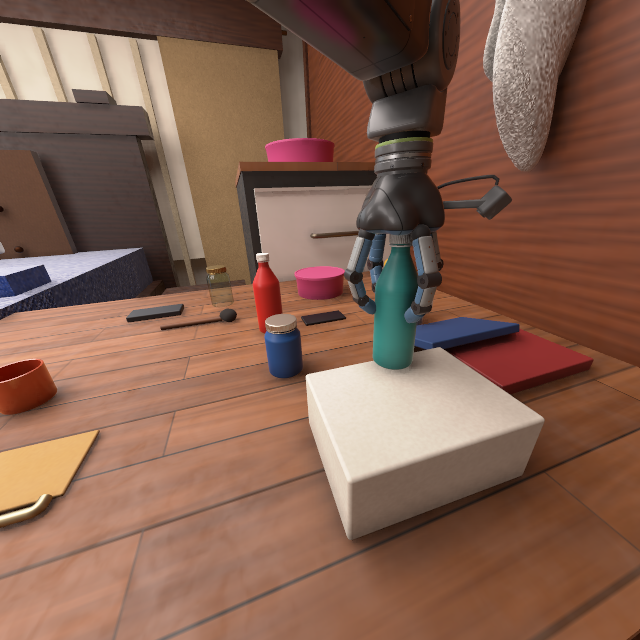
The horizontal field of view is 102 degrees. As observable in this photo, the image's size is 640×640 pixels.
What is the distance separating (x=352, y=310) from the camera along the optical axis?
0.79m

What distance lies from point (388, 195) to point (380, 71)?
0.10 meters

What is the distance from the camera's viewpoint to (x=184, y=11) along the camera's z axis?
2.00m

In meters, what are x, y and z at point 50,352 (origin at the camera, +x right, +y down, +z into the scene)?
(-0.655, 0.079, 0.625)

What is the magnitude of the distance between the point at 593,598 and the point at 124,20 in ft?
11.32

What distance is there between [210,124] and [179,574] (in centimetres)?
300.8

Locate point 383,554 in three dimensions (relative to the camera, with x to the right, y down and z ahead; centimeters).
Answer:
(5.9, 21.8, 23.9)

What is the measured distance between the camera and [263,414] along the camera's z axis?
408mm

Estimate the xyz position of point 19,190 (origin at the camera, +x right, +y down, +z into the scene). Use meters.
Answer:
(-2.125, -0.916, 1.818)

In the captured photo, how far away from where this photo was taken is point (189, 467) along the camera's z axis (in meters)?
0.33

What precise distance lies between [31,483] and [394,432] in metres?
0.43

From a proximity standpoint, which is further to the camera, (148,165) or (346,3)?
(148,165)

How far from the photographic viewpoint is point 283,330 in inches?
17.86

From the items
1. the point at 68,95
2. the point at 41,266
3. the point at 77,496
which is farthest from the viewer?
the point at 68,95

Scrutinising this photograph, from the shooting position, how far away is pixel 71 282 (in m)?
1.23

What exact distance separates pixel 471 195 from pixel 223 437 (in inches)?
39.38

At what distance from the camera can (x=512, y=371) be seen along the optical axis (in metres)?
0.44

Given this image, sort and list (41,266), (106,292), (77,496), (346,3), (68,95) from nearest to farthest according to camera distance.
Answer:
1. (346,3)
2. (77,496)
3. (41,266)
4. (106,292)
5. (68,95)

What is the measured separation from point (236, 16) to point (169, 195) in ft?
5.03

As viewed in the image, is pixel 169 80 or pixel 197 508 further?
pixel 169 80

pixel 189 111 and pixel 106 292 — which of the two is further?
pixel 189 111

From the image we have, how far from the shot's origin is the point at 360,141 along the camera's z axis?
1.47 m

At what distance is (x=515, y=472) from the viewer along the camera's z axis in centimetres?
29.1
